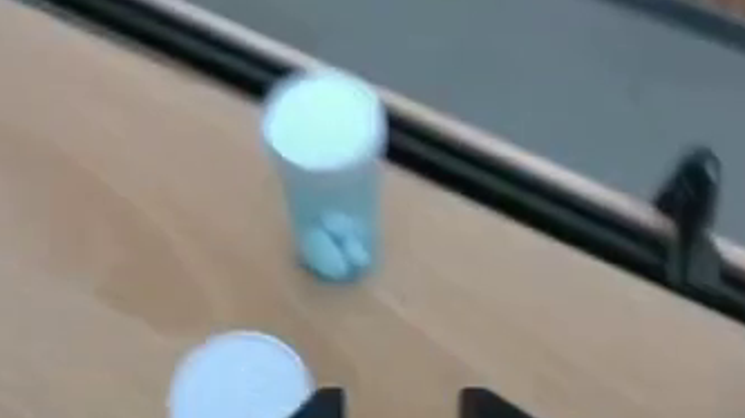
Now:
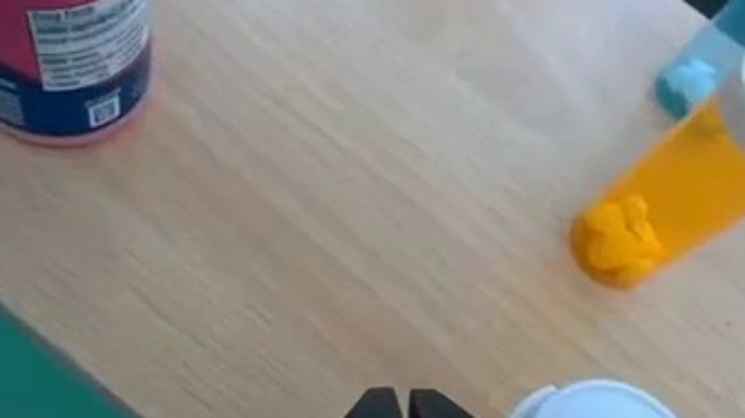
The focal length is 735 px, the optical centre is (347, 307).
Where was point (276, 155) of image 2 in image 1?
out of view
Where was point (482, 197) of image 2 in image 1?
out of view
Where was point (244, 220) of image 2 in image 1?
out of view
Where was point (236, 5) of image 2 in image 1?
out of view
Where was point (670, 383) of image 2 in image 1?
out of view
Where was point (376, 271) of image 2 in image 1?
out of view
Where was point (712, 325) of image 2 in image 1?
out of view
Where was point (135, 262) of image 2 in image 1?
out of view
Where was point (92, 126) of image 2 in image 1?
out of view
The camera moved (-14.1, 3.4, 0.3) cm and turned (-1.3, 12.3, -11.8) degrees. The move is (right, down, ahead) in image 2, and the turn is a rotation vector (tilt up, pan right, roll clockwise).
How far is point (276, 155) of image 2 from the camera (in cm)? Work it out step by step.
Match in image 1: out of view, so can't triangulate
Estimated depth ≈ 16.6 cm
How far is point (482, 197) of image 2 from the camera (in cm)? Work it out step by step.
Match in image 1: out of view, so can't triangulate
Estimated depth ≈ 17.5 cm
